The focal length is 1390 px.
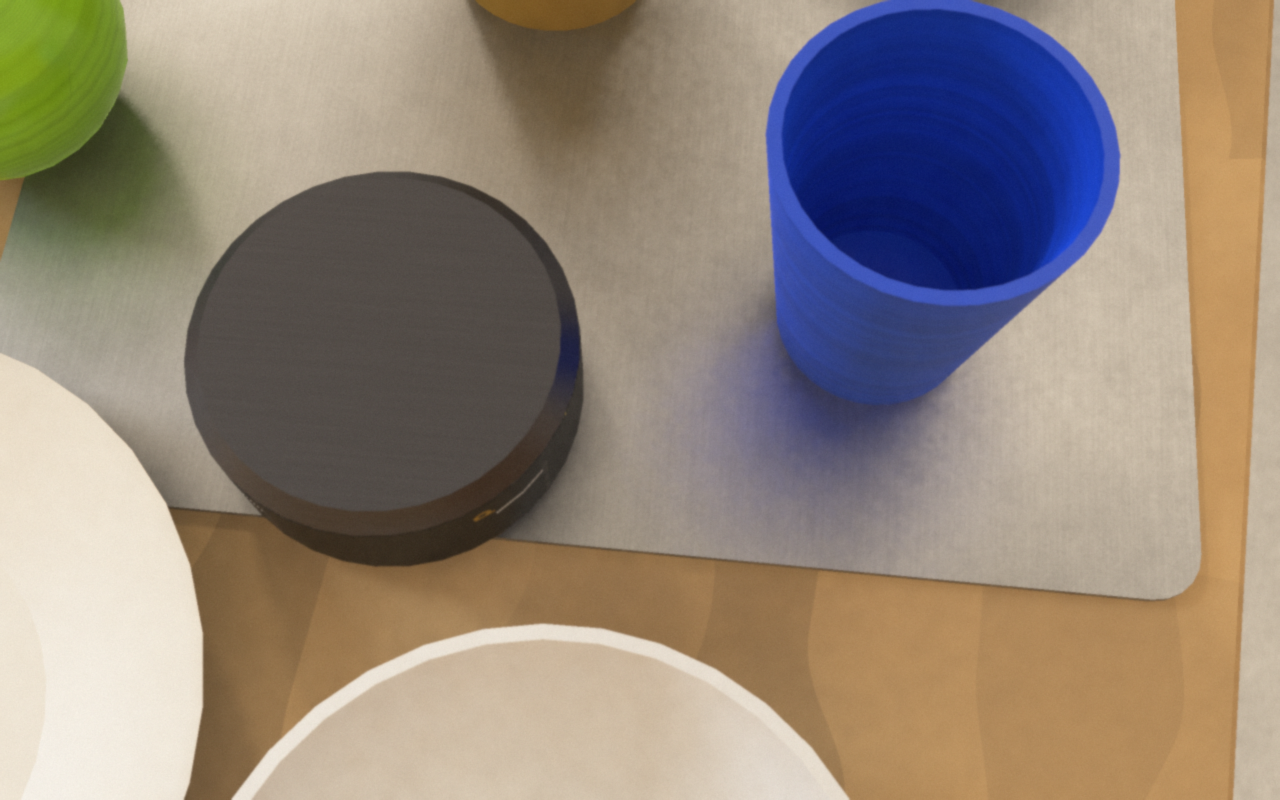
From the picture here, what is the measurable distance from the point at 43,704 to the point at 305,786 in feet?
0.220

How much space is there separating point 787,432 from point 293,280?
11.7 centimetres

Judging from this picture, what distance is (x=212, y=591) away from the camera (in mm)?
315

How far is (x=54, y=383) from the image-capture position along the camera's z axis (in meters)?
0.310

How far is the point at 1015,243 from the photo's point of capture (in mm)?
304

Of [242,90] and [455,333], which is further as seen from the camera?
[242,90]

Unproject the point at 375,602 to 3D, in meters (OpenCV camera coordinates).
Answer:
(-0.060, 0.046, 0.314)

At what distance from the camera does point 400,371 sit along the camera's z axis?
0.294 metres

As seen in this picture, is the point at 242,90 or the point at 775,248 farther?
the point at 242,90

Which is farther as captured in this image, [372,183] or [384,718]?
[372,183]

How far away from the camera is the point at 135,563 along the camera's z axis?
0.299 meters

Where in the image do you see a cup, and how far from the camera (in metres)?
(927,189), 0.323 metres

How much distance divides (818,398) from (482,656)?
10.4 centimetres

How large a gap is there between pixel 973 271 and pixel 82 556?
0.691 feet

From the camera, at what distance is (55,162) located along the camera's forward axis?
0.334 metres

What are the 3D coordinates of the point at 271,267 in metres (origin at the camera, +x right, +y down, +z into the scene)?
(-0.080, -0.029, 0.302)

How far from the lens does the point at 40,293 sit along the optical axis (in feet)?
1.108

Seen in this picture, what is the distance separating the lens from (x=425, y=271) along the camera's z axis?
302mm
